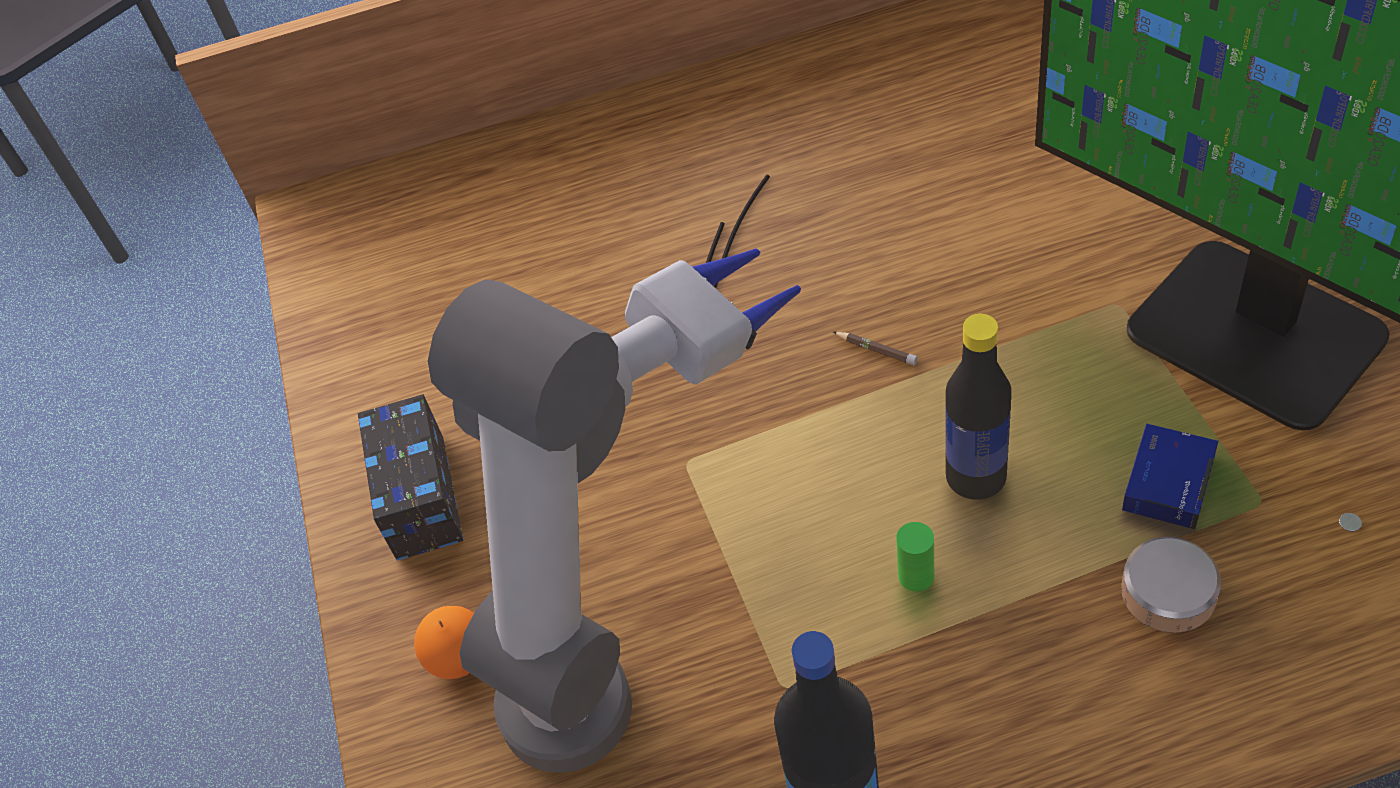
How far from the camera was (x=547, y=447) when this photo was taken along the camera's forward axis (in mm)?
1073

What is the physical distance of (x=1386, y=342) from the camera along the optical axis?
151.7cm

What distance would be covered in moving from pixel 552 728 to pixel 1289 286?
2.732 feet

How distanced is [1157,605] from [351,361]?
2.968 feet

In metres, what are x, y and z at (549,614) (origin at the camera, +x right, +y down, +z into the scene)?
(-0.123, 0.180, 1.224)

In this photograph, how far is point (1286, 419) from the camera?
1.476 metres

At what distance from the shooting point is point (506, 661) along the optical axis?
1.266 m

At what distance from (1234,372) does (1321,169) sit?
25.1cm

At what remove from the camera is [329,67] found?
1.772 meters

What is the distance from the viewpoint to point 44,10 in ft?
8.227

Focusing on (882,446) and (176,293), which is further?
(176,293)

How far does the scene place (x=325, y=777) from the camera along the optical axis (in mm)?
2100

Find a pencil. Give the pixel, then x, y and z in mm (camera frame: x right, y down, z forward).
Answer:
[878, 348], at (190, -48, 1596)

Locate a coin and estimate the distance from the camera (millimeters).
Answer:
(1350, 522), 1408 millimeters

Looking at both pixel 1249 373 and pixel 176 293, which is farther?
pixel 176 293

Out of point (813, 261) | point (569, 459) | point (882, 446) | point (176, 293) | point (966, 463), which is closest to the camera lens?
point (569, 459)

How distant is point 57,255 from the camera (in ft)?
9.249

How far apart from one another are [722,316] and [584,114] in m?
0.685

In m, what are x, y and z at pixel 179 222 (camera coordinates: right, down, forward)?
(-0.982, -0.323, 2.830)
